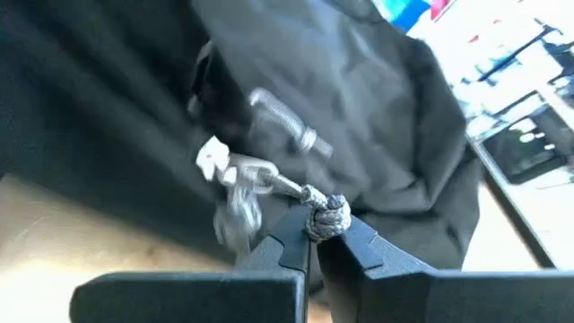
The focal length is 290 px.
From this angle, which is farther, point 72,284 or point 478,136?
point 478,136

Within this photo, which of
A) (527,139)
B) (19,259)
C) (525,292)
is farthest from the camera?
(527,139)

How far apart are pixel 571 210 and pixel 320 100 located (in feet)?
11.291

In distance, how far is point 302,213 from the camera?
0.292 feet

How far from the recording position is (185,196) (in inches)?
6.18

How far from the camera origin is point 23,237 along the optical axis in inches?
5.51

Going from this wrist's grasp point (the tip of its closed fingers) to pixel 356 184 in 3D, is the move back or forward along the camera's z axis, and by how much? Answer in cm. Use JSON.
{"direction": "forward", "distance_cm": 9.2}

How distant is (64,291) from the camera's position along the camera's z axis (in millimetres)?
137

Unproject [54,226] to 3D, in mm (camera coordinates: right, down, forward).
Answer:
(-120, 33, 148)

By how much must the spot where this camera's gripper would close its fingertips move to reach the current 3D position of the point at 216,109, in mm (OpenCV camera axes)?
(-50, -48, 52)

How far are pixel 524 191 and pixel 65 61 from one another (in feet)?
11.672

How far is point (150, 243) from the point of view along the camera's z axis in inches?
6.58

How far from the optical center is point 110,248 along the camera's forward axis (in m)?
0.156

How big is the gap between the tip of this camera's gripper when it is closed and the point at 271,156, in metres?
0.068

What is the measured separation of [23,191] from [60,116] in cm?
4.6

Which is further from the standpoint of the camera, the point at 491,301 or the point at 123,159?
the point at 123,159

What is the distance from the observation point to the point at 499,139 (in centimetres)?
274.5

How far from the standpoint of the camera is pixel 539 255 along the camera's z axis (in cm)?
41.7

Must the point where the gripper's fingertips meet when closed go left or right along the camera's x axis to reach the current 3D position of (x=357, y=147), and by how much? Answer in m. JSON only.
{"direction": "right", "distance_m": 0.041}

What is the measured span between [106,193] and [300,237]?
0.127 meters

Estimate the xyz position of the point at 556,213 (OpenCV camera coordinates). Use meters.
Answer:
(2.443, 0.457, 2.607)

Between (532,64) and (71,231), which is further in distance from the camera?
(532,64)

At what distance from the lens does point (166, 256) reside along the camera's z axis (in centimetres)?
16.8

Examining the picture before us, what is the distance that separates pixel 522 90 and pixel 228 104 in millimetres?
3539

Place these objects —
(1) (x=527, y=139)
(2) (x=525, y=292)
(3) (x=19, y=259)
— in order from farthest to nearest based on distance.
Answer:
(1) (x=527, y=139) > (3) (x=19, y=259) > (2) (x=525, y=292)

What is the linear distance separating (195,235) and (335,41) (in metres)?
0.184

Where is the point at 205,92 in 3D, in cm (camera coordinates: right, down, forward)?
(-4.5, -3.8, 15.9)
